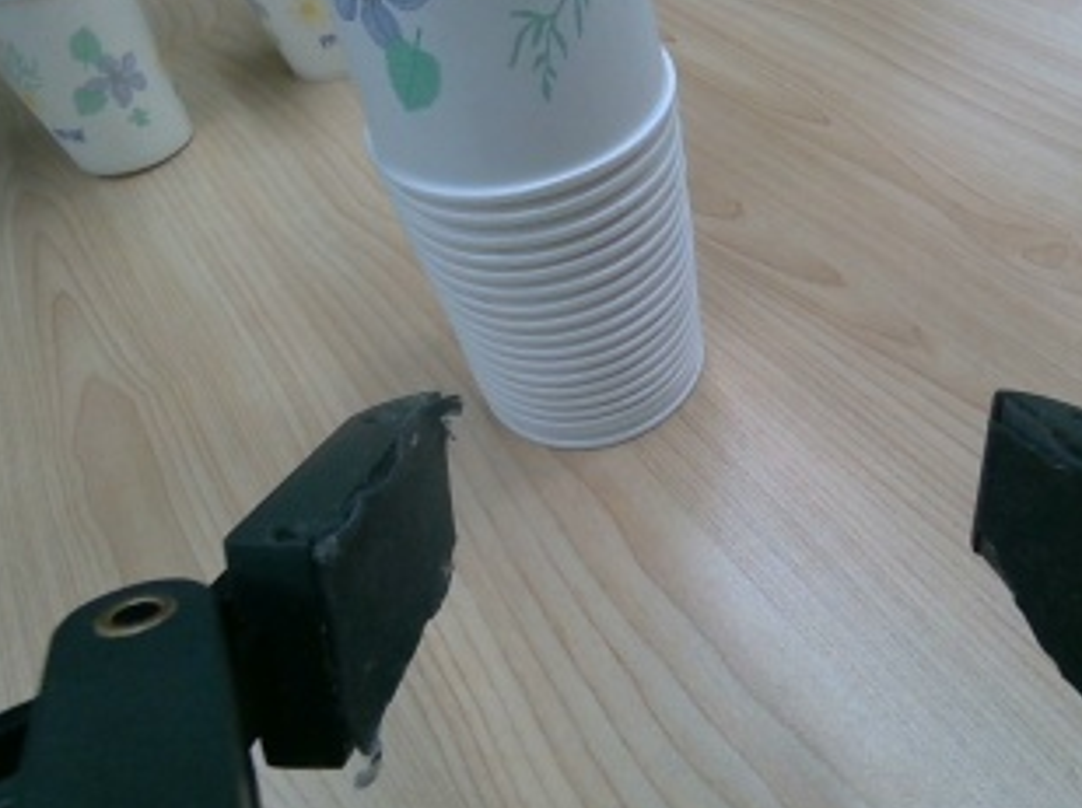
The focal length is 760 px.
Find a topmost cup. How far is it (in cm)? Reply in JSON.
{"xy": [509, 68], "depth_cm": 13.7}
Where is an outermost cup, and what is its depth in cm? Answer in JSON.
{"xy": [64, 40], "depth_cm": 29.8}
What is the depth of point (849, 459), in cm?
21.4
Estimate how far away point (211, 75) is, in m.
0.393
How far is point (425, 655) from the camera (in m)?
0.195
